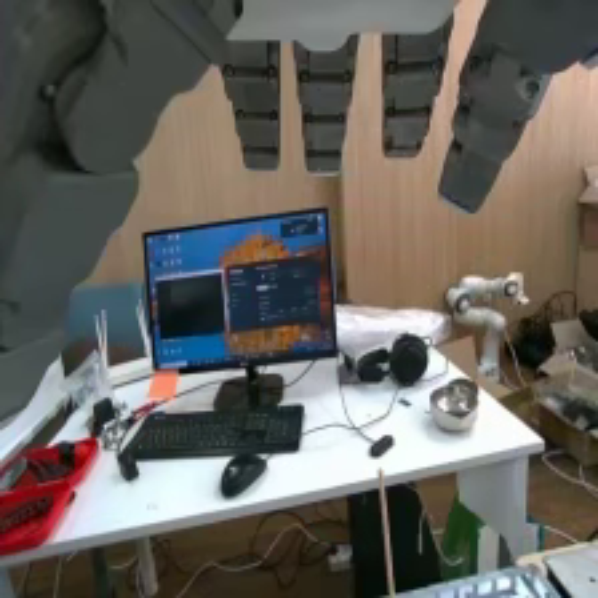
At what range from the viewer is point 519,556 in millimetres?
812

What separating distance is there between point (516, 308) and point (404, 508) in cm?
234.9

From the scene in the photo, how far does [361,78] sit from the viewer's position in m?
2.439

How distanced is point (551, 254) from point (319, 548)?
100.33 inches

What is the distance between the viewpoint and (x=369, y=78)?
2.447m

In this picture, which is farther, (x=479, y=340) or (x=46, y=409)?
(x=479, y=340)

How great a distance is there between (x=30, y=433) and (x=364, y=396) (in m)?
0.981

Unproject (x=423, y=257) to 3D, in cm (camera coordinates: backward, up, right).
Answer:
(-266.9, 22.0, 87.7)

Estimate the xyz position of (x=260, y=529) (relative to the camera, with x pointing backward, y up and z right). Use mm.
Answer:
(-1743, -838, -204)

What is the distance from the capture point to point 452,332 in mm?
2769

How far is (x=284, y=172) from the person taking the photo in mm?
2680

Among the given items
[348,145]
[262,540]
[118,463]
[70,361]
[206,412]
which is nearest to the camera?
[118,463]

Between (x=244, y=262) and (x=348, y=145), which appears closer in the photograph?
(x=244, y=262)

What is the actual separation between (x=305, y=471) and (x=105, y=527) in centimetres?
40.1

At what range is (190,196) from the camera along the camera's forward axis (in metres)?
2.626

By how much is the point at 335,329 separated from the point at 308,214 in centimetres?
25.8

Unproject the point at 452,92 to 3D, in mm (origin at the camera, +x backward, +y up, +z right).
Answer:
(-2567, 1095, 1056)

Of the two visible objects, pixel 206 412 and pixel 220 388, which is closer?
pixel 206 412

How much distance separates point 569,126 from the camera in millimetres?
2741

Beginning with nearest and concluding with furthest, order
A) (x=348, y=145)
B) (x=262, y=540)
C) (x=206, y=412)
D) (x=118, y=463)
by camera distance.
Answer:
(x=118, y=463) → (x=206, y=412) → (x=262, y=540) → (x=348, y=145)

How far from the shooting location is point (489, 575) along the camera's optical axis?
45.6 centimetres

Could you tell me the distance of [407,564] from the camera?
102.8 cm

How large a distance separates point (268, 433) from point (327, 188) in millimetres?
2042
